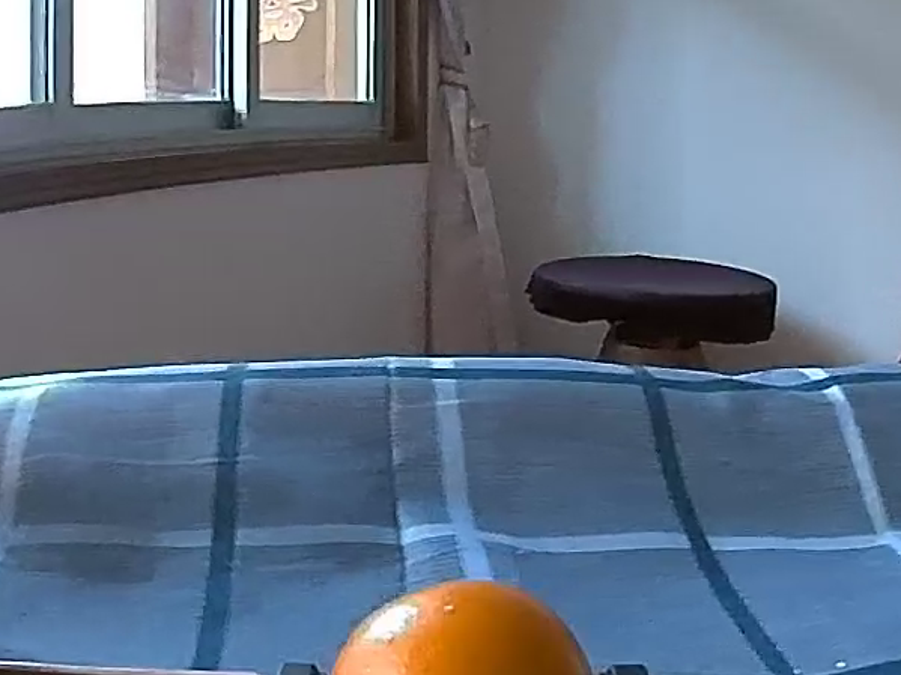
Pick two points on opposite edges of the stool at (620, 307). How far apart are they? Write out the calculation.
Real size ≈ 59.7 cm
Edge pixels: (529, 298), (776, 323)
Size in the image = sqrt((776 - 529)^2 + (323 - 298)^2) = 248 px
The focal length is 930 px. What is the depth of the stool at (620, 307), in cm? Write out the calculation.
Depth = focal length * real size / size in the image = 930 * 59.7 / 248 = 223.9 cm
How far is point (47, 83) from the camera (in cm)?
134.2
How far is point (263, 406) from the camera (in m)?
0.436
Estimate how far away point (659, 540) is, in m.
0.401
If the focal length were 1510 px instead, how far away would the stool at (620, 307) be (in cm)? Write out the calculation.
Depth = focal length * real size / size in the image = 1510 * 59.7 / 248 = 363.5 cm
